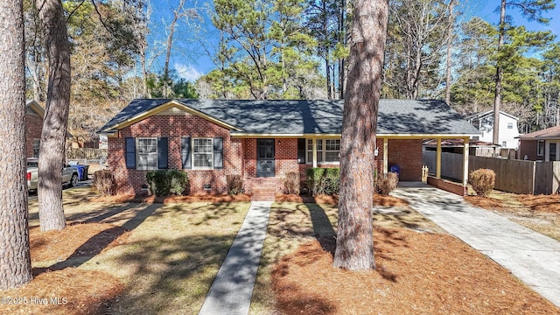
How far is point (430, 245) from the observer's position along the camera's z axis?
654 centimetres

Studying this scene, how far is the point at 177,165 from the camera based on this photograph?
499 inches

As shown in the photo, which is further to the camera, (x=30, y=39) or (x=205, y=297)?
(x=30, y=39)

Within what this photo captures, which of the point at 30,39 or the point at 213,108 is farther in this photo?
the point at 30,39

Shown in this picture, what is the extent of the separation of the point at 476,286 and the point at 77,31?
3494 centimetres

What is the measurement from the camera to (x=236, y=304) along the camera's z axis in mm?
4363

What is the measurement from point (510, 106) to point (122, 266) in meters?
52.3

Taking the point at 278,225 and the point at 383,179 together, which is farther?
the point at 383,179

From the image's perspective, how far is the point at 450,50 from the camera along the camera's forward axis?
22.9m

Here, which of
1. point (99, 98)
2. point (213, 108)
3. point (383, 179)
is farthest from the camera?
point (99, 98)

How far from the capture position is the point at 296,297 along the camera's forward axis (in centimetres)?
429

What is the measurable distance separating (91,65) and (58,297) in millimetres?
26614

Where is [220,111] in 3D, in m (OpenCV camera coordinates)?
(-3.15, -2.45, 15.15)

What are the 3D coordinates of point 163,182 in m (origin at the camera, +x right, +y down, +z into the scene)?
(-4.90, 1.05, 11.93)

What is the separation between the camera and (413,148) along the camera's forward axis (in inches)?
625

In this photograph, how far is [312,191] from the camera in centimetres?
1210

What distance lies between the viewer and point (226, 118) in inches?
560

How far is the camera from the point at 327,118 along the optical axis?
47.3 feet

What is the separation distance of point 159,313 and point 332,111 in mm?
13060

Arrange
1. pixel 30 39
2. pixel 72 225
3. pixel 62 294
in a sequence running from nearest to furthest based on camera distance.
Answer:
pixel 62 294 < pixel 72 225 < pixel 30 39

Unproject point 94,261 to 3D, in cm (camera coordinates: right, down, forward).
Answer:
(-380, 212, 580)

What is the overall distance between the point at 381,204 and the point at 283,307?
793 centimetres

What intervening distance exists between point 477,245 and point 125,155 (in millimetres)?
13094
